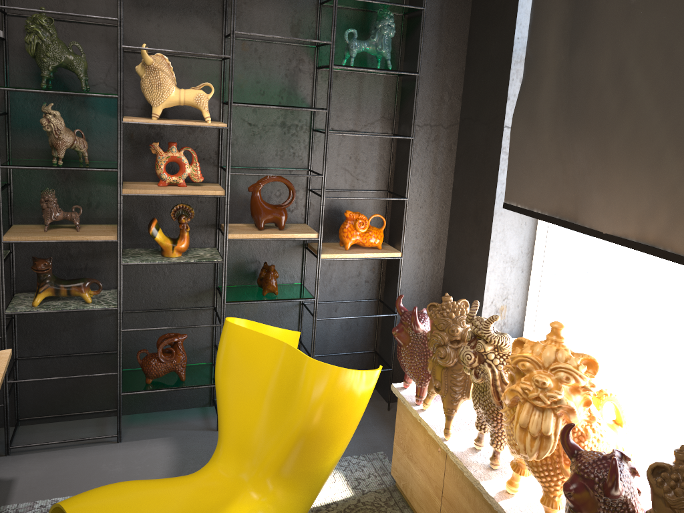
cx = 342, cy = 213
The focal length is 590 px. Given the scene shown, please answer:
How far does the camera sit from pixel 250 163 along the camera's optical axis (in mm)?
3208

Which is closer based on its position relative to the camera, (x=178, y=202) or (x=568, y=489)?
(x=568, y=489)

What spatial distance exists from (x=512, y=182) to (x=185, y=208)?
64.5 inches

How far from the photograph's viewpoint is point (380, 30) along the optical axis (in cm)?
314

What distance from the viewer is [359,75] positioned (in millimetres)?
3317

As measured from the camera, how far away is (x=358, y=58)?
3.29 metres

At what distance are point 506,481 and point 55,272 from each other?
232cm

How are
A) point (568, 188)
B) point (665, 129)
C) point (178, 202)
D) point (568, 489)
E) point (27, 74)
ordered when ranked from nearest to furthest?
point (568, 489)
point (665, 129)
point (568, 188)
point (27, 74)
point (178, 202)

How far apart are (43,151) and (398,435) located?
7.08ft

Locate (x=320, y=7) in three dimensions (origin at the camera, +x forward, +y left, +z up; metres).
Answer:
(3.16, 0.12, 1.11)

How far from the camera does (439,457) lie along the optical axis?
2343mm

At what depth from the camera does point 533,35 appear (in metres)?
2.77

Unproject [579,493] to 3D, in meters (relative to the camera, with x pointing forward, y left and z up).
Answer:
(1.49, -0.60, -0.70)

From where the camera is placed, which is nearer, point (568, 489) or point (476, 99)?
point (568, 489)

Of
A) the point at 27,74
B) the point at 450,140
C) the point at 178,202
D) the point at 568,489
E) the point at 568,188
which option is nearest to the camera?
the point at 568,489

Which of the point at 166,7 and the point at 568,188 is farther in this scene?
the point at 166,7

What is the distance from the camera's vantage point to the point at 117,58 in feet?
8.68

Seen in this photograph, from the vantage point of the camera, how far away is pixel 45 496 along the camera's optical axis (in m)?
2.56

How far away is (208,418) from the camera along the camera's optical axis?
3.28m

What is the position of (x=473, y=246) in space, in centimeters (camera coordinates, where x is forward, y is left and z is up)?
(323, -72, -18)

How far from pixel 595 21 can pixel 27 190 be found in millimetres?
2677

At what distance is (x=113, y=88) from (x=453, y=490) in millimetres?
2373

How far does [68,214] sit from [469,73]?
2208 mm
